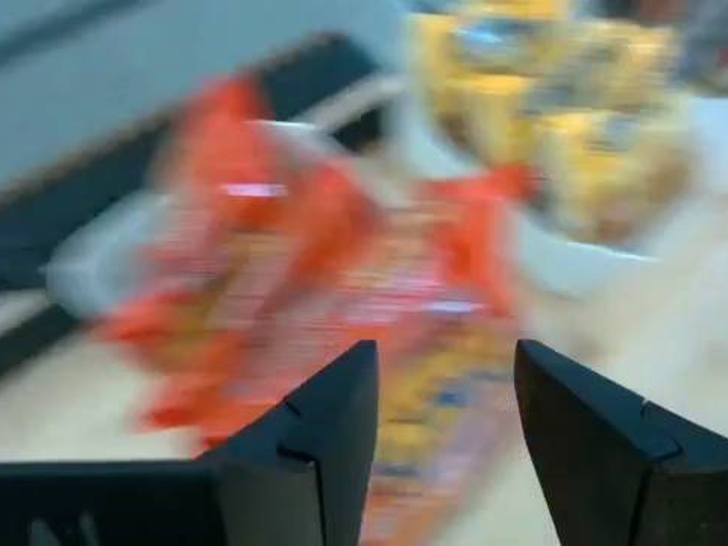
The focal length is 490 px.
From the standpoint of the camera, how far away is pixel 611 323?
1.057 ft

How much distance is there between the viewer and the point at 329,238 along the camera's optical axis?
0.227 metres

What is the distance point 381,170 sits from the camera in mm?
360

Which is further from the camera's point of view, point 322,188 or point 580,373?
point 322,188

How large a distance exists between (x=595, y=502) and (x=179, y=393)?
0.159 meters

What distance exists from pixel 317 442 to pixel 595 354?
0.974ft

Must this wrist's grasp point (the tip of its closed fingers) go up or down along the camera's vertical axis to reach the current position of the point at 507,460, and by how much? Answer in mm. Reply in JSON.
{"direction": "down", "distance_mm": 90}

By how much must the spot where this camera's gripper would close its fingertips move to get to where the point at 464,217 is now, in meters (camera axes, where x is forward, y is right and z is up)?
(0.091, 0.023, 0.043)

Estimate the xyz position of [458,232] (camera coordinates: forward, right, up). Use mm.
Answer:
(199, 39, 16)

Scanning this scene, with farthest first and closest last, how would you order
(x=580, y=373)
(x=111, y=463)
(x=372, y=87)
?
1. (x=372, y=87)
2. (x=580, y=373)
3. (x=111, y=463)

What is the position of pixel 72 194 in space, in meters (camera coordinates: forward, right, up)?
(0.327, -0.186, 0.050)

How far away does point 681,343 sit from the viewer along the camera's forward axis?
0.319 meters

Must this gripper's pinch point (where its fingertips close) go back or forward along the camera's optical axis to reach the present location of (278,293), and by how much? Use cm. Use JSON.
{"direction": "forward", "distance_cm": 10.3}

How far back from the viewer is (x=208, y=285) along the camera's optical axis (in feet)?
0.718

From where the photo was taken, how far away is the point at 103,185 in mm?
331

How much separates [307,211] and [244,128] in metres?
0.054

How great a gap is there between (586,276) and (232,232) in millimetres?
212

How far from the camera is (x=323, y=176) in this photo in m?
0.238

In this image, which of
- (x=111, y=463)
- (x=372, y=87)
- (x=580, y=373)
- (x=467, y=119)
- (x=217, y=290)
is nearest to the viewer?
(x=111, y=463)

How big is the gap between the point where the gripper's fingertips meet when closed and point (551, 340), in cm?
23.3

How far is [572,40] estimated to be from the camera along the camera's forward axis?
0.296 metres

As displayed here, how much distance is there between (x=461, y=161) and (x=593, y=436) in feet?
0.872

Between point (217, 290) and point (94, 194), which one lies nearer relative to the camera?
point (217, 290)

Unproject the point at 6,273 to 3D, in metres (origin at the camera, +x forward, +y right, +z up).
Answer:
(0.298, -0.206, 0.000)

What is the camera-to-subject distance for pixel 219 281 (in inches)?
8.71
